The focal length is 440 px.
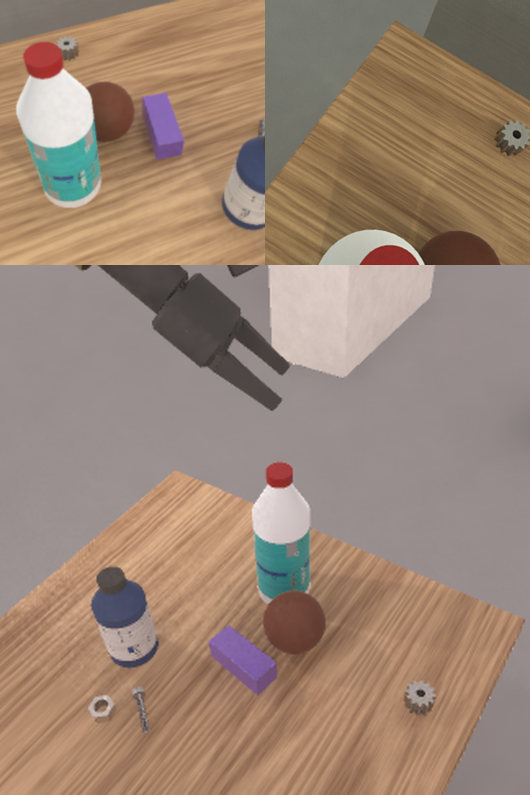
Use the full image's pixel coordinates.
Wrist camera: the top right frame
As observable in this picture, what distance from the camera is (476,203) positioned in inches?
17.18

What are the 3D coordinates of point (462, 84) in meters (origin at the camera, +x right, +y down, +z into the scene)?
(0.072, -0.053, 0.489)

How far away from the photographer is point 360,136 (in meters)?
0.44

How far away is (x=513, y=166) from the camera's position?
1.510ft

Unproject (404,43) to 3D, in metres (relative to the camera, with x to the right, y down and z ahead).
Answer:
(0.008, -0.100, 0.497)

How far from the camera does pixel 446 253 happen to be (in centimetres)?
34.3

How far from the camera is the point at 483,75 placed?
0.50 meters

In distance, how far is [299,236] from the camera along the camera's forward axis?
39.4cm

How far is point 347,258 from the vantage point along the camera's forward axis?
0.24 metres

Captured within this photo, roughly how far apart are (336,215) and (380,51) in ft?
0.61

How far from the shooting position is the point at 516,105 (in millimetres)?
491

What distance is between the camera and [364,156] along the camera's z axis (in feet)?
1.43

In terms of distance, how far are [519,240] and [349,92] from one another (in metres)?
0.23

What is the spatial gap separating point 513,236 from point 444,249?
11.4cm

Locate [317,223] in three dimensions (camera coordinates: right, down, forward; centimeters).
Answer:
(-7.2, 8.2, 40.1)
